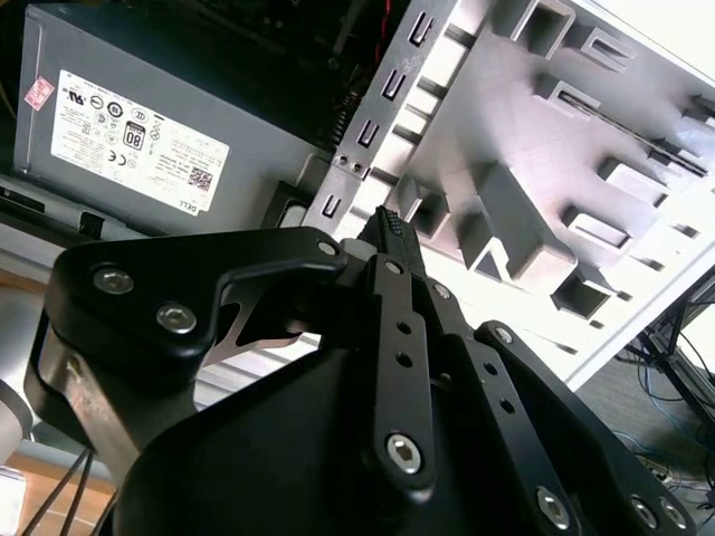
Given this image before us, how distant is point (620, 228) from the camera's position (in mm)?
381

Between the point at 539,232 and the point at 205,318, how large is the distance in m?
0.22

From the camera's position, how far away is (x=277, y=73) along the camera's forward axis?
29.0 centimetres

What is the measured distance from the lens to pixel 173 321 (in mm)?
75

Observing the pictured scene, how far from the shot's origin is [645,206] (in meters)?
0.37

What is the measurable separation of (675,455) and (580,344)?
6.077 feet

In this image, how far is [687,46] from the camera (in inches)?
12.29

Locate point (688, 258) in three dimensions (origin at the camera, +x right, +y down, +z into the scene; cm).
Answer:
(30.7, -0.5, 40.4)

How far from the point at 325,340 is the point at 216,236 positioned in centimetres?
3.8

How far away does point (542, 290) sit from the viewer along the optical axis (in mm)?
256

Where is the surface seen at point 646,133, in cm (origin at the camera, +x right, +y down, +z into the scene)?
(22.5, -10.1, 33.9)

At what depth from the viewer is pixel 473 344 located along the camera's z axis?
0.341 feet

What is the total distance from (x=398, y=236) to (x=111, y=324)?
0.316ft

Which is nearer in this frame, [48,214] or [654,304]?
[48,214]

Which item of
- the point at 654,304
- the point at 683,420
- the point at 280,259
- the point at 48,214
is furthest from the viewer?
the point at 683,420

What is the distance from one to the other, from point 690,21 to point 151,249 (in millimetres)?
386

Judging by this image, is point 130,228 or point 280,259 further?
point 130,228

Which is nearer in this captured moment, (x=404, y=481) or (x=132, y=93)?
(x=404, y=481)

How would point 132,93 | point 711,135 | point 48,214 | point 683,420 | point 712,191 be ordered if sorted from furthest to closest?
point 683,420 > point 712,191 > point 711,135 > point 48,214 > point 132,93

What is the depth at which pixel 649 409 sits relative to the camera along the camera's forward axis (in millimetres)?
1660

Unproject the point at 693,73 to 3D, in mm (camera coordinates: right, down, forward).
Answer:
(244, -139, 317)

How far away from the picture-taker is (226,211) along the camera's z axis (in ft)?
0.73

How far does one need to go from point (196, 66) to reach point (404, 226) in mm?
138
